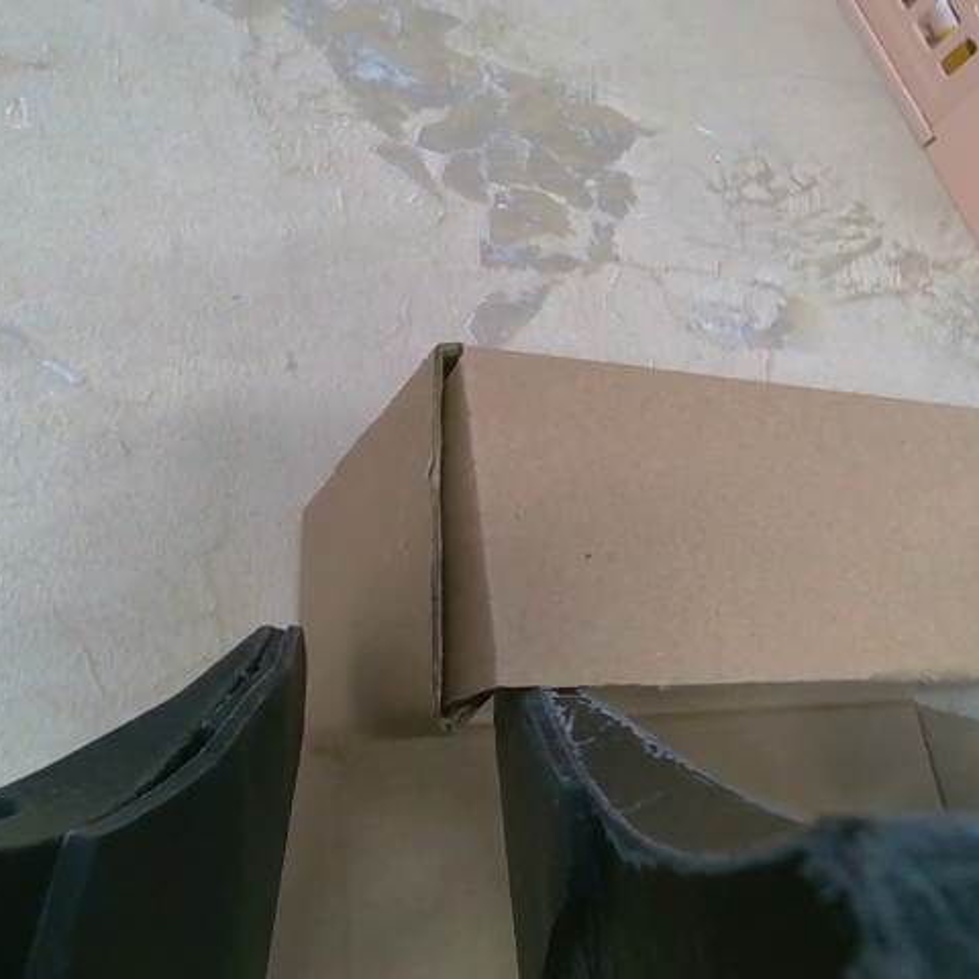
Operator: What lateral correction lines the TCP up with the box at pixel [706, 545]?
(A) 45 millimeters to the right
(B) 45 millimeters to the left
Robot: (A) 45 millimeters to the right
